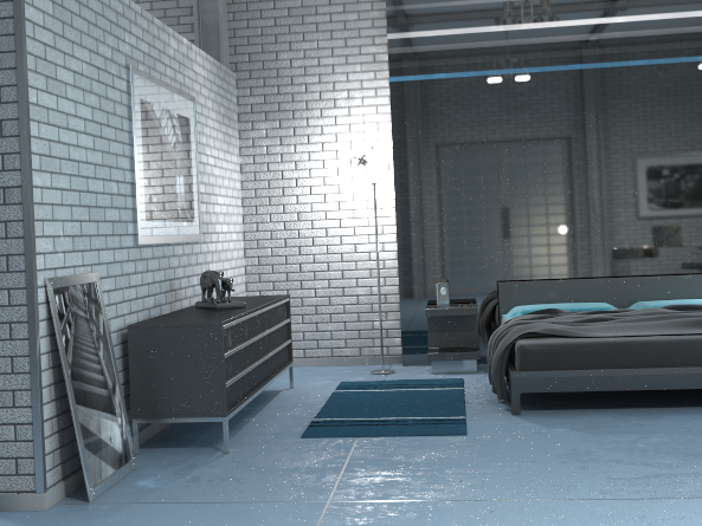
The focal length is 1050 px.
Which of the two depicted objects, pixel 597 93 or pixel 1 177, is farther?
pixel 597 93

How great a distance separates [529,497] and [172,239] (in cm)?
305

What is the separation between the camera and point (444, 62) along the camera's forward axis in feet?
27.9

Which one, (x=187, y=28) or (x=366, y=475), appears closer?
(x=366, y=475)

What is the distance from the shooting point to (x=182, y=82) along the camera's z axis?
7019mm

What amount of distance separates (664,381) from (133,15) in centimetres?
369

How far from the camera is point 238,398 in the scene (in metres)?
5.82

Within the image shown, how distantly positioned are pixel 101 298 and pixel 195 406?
2.53 feet

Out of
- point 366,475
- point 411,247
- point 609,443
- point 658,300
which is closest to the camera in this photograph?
point 366,475

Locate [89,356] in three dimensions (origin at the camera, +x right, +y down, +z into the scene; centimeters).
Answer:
(-121, 43, 483)

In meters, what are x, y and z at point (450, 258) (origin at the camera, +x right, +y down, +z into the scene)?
(0.80, -0.04, 8.54)

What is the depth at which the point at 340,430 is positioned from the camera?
5.89 m

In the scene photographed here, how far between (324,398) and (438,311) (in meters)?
1.39

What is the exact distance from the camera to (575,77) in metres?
8.40

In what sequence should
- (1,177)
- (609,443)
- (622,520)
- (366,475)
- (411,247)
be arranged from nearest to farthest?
(622,520) → (1,177) → (366,475) → (609,443) → (411,247)

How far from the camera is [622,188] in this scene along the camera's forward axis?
839 cm

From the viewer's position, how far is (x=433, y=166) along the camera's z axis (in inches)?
336

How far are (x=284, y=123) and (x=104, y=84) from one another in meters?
3.48

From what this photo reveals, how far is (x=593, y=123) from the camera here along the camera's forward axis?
27.6 feet

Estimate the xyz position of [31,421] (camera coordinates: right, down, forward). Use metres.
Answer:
(-1.35, 0.67, 4.40)

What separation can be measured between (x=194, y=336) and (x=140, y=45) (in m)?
1.83

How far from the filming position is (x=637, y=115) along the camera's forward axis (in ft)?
27.4
